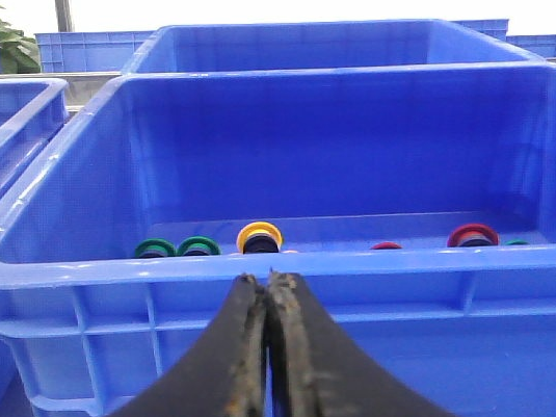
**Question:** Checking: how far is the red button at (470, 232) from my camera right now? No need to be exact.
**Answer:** 42 cm

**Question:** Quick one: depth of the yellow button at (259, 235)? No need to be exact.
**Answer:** 42 cm

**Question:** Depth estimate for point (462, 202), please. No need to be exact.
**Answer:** 56 cm

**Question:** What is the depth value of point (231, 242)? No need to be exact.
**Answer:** 51 cm

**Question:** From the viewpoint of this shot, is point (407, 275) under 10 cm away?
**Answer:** no

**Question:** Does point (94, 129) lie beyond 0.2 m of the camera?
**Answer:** yes

